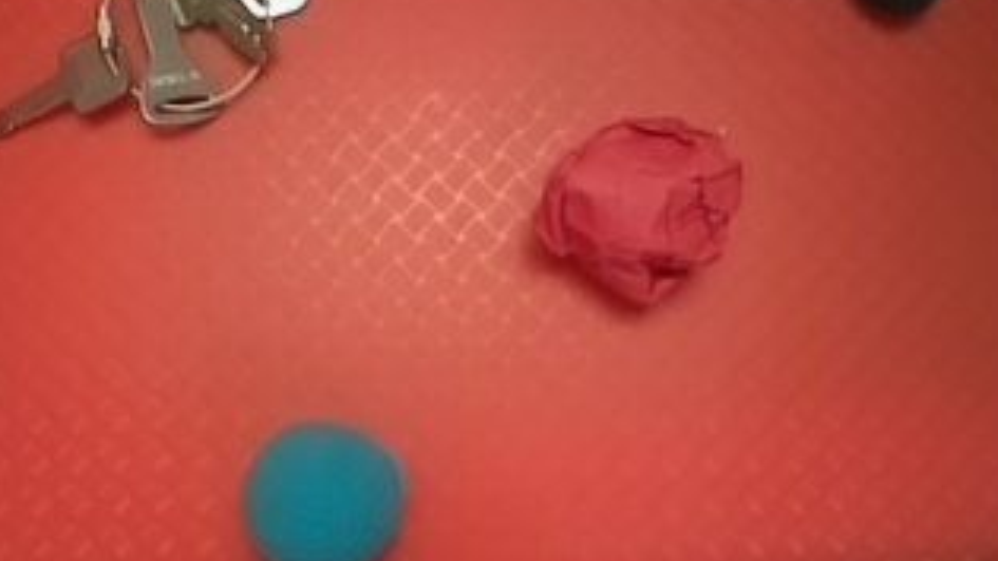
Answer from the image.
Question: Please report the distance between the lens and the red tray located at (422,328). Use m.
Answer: ~0.292m.

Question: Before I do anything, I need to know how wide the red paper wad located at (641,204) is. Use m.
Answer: ~0.046m.

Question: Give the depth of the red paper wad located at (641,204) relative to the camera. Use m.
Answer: ~0.255m.

